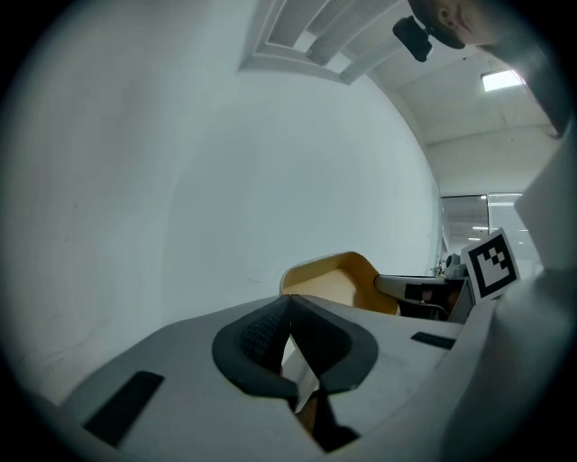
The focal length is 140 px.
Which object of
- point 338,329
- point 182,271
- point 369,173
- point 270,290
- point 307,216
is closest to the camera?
point 338,329

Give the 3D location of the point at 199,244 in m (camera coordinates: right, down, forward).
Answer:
(-0.254, 0.038, 0.346)

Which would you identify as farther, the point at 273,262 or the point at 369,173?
the point at 369,173

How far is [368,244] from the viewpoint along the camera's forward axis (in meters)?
0.671

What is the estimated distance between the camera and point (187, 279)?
0.330 m

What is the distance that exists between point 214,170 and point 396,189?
1128 mm

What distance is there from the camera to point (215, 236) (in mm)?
366

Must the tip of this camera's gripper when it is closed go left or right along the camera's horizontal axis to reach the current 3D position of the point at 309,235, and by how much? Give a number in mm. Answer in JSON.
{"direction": "right", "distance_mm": 69}

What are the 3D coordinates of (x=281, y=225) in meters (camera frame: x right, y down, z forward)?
(-0.024, -0.019, 0.453)

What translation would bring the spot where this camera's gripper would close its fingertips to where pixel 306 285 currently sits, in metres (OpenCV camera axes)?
(0.018, 0.031, 0.089)

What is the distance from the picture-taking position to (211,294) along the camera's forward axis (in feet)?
1.175

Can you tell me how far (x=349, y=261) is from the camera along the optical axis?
0.220 m

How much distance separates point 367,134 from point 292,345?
120.5 centimetres

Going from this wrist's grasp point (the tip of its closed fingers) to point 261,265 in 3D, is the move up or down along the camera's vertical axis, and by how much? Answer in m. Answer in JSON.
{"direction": "down", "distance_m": 0.060}

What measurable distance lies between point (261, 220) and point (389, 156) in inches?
41.48

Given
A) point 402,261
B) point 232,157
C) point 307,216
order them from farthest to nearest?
point 402,261
point 307,216
point 232,157

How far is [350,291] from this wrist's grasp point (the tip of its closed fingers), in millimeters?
146

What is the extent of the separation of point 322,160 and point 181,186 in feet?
1.689

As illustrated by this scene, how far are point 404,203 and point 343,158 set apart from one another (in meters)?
0.765

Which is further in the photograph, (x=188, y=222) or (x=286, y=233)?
(x=286, y=233)

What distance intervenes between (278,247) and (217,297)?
250 millimetres

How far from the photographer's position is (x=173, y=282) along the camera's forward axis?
0.310 meters

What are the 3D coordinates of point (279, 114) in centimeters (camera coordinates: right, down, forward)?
(-3.5, -45.2, 43.1)

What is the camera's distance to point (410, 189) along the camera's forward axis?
38.95 inches

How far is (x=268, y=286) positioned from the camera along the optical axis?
0.437 m

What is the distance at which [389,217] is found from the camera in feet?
2.544
